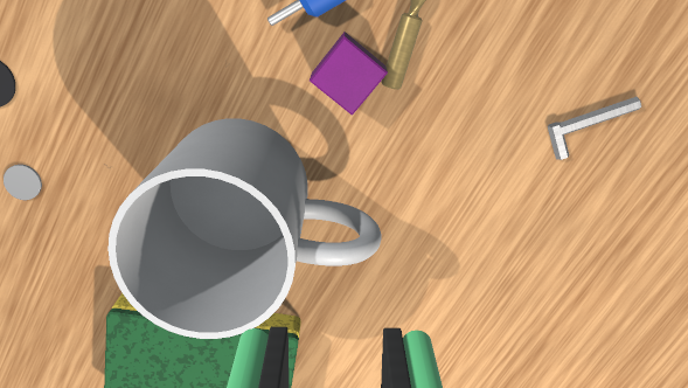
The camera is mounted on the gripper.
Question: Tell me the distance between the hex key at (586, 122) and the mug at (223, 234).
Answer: 19.5 centimetres.

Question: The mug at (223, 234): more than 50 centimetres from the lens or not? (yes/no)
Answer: No.

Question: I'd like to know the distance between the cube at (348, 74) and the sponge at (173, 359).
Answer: 18.0 centimetres.

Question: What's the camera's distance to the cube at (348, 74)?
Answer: 28.3 centimetres.

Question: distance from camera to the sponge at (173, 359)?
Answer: 33.6 centimetres.

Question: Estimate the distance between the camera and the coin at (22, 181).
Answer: 32.6 centimetres.

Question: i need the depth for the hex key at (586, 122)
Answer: 31.0 centimetres.

